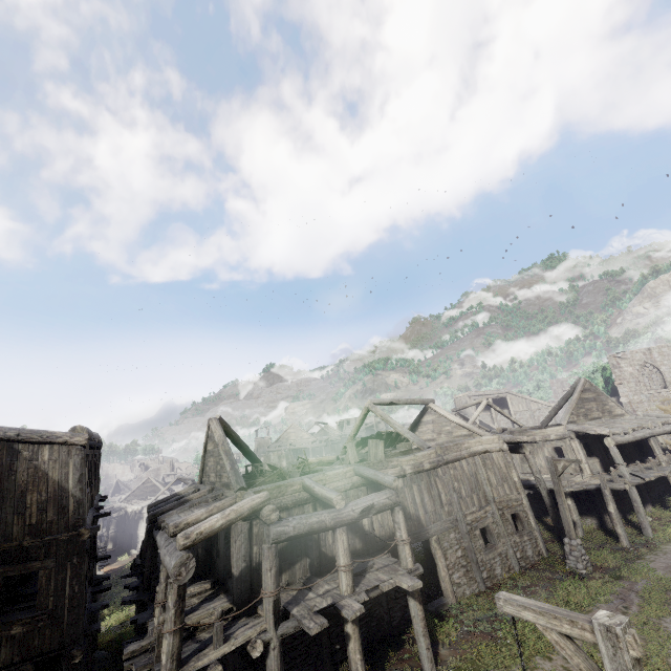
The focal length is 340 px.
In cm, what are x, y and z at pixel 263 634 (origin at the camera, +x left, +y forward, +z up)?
(178, 830, -740)

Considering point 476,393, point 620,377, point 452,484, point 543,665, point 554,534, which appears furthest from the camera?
point 476,393

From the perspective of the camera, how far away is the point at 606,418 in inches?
942

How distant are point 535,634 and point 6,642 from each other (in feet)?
49.1

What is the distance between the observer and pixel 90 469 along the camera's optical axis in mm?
12539

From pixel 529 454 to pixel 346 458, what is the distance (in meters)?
11.0

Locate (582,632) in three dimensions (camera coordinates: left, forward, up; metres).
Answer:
(-2.95, 4.00, -3.55)

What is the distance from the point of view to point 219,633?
802 centimetres

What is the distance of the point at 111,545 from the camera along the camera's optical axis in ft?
159

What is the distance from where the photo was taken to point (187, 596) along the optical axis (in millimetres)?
11453

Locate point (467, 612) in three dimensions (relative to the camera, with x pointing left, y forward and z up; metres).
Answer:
(-4.99, 12.73, -10.52)

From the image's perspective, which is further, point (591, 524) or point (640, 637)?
point (591, 524)

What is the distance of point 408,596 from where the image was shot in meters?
10.6

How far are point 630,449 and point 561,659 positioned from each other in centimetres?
2060

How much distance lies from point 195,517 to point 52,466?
438 cm

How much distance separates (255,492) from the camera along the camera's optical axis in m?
11.5

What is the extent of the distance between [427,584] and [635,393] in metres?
33.5

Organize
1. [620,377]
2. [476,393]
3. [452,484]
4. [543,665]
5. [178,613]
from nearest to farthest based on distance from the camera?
[178,613] < [543,665] < [452,484] < [620,377] < [476,393]

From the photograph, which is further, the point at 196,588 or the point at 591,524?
the point at 591,524

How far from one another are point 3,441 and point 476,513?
17910 millimetres

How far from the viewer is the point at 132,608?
24016 millimetres

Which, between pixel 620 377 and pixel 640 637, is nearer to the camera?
pixel 640 637

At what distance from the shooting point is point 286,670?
10016mm
